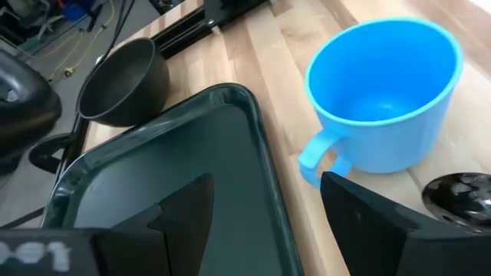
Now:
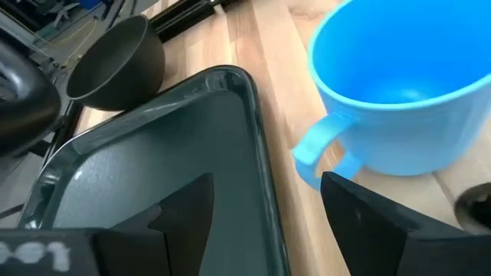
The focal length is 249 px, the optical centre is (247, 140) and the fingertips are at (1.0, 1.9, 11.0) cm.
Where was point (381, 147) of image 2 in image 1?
[366, 152]
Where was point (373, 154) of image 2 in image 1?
[360, 157]
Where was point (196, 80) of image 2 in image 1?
[201, 96]
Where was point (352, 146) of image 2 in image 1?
[343, 152]
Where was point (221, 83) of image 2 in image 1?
[225, 99]
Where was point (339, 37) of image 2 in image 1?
[329, 65]
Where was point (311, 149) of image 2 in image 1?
[312, 157]
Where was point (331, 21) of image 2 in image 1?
[325, 50]
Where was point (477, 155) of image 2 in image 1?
[438, 153]
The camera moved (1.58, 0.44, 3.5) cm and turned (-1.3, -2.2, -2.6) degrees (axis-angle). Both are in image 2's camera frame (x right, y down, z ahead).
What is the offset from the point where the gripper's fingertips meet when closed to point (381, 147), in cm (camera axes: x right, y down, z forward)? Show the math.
Same point in image 1: (366, 152)
Lens distortion: small
Without the rotation = (366, 152) rotated by (1.3, 2.2, 2.6) degrees = (377, 152)
Shift in y = 152 − 147 = 5 px, too small to triangulate
Depth by eye ≈ 12.9 cm
Right of the camera = (x − centre x) × depth / focal length = (381 − 247) × 12.9 / 249 = 6.9 cm
Down from the camera = (y − centre y) × depth / focal length = (147 − 140) × 12.9 / 249 = 0.4 cm
Offset = (right, down, depth) − fingertips = (6.9, 0.4, 12.9) − (1.0, 1.9, 11.0) = (5.9, -1.5, 1.9) cm
Between the fingers? no
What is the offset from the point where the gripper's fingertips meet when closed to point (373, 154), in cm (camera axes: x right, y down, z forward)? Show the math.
Same point in image 1: (360, 157)
Lens distortion: small
Without the rotation = (360, 157) rotated by (1.3, 2.2, 2.6) degrees = (371, 157)
Shift in y = 157 − 154 = 3 px, too small to triangulate
Depth by eye ≈ 13.9 cm
Right of the camera = (x − centre x) × depth / focal length = (373 − 247) × 13.9 / 249 = 7.0 cm
Down from the camera = (y − centre y) × depth / focal length = (154 − 140) × 13.9 / 249 = 0.8 cm
Offset = (right, down, depth) − fingertips = (7.0, 0.8, 13.9) − (1.0, 1.9, 11.0) = (6.0, -1.1, 2.9) cm
Between the fingers? no
